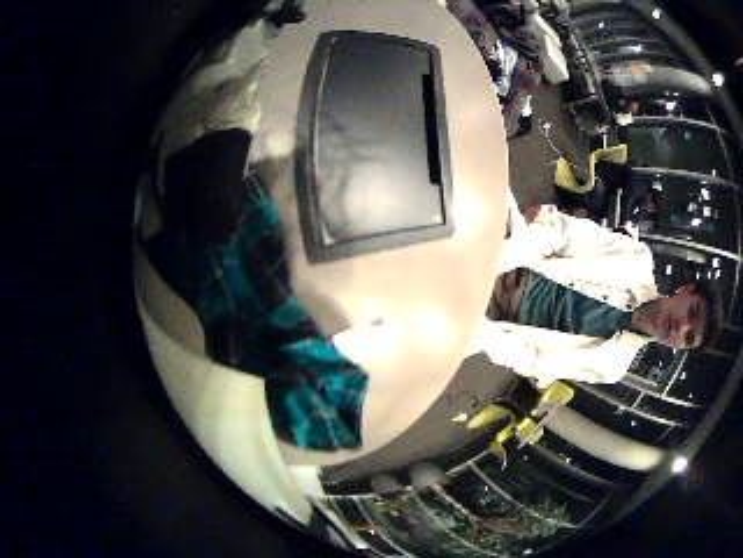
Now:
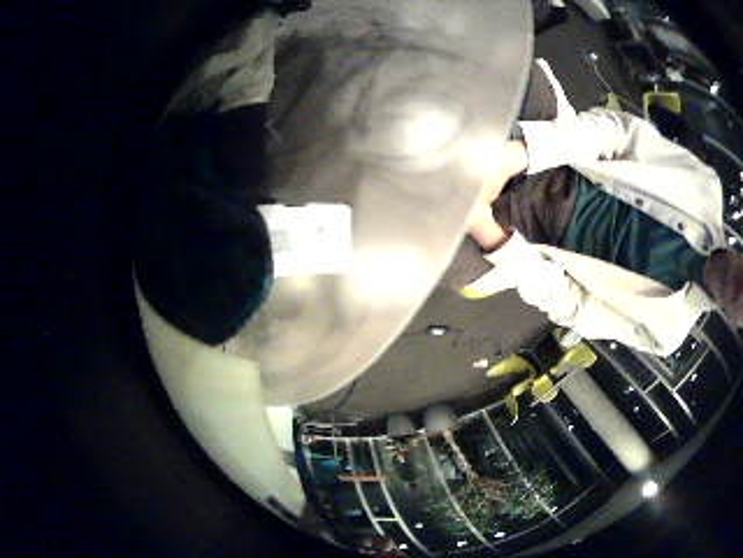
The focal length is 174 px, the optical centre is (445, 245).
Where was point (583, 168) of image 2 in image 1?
[529, 266]
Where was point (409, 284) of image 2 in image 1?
[440, 379]
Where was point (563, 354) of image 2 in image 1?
[540, 395]
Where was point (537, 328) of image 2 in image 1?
[509, 378]
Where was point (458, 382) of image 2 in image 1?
[439, 438]
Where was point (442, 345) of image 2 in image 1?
hidden
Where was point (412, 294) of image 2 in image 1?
[440, 382]
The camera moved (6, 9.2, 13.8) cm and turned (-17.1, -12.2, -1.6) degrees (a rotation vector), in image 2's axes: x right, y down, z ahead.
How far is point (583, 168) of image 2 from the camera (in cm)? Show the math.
In image 1: (529, 266)
Lens distortion: too large to triangulate
Estimated depth ~ 28.1 cm
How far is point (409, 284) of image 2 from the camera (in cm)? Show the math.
In image 1: (440, 379)
Lens distortion: too large to triangulate
Estimated depth ~ 10.8 cm
